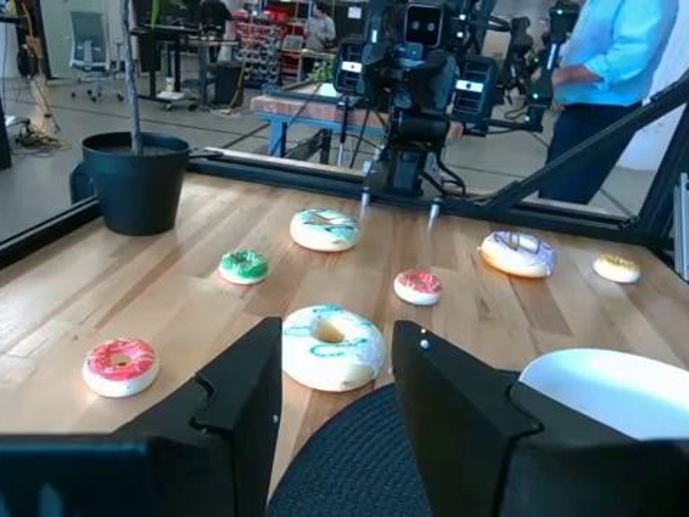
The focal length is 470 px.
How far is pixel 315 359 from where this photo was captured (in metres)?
0.330

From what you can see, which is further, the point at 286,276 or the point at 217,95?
the point at 217,95

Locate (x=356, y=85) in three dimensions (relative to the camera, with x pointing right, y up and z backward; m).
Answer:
(0.014, 0.214, -0.581)

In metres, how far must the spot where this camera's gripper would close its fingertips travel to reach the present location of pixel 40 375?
0.301

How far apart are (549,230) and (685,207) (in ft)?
0.541

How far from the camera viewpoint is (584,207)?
0.803 meters

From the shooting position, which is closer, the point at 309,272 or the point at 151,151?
the point at 309,272

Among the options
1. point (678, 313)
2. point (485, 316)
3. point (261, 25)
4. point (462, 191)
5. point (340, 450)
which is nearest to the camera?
point (340, 450)

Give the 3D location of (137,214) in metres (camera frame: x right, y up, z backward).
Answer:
(-0.240, 0.051, -0.518)

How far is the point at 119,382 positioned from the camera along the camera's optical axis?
296 mm

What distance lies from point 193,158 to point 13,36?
4675 millimetres

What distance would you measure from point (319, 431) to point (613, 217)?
658 millimetres

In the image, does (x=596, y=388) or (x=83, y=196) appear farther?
(x=83, y=196)

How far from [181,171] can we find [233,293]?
0.612 feet

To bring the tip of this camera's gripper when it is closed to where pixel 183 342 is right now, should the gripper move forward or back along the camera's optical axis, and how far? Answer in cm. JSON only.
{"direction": "forward", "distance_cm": 25.6}

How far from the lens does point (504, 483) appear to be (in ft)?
0.208

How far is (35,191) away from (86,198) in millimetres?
2968

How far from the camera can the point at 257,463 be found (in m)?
0.073

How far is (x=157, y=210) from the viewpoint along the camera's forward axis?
0.530 meters

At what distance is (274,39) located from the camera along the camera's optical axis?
415.0cm

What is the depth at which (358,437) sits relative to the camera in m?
0.301

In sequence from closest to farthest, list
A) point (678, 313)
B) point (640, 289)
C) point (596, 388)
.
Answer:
point (596, 388), point (678, 313), point (640, 289)

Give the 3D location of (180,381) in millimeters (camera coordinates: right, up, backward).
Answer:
(-119, -89, -326)

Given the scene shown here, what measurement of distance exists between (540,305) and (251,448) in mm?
491

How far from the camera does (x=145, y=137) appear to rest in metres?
0.575

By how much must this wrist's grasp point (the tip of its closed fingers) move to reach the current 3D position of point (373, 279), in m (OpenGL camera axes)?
(0.030, -0.003, -0.402)

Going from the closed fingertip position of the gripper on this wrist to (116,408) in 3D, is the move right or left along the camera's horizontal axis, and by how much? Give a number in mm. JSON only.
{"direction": "left", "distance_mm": 151}
